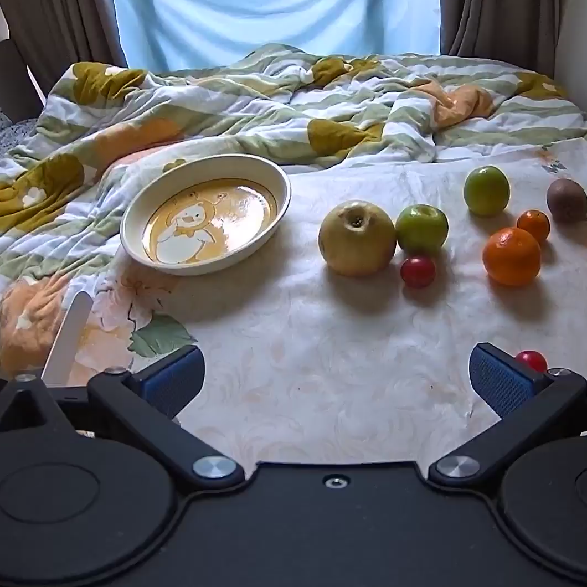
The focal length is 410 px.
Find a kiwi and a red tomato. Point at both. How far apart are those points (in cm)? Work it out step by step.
Kiwi: at (568, 200), depth ≈ 39.3 cm
Red tomato: at (417, 270), depth ≈ 35.4 cm
Offset across the image ≈ 19.4 cm
Depth offset = 39.3 − 35.4 = 3.9 cm
Total distance = √(offset across the image² + depth offset²) = √(19.4² + 3.9²) = 19.8 cm
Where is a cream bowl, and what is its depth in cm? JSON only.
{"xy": [245, 168], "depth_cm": 48.4}
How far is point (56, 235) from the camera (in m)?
0.750
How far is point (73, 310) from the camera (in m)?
0.328
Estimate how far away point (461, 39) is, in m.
1.328
